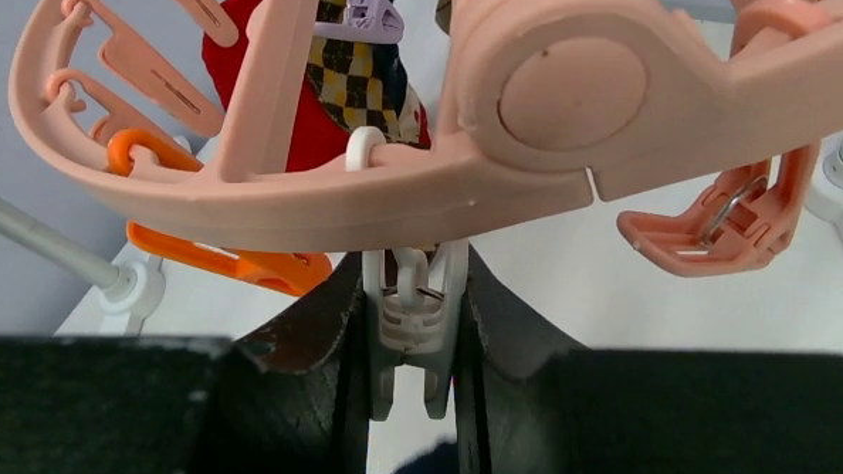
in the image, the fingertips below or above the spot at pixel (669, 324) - above
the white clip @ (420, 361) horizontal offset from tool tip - right 0.2 centimeters
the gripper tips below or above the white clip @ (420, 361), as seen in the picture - above
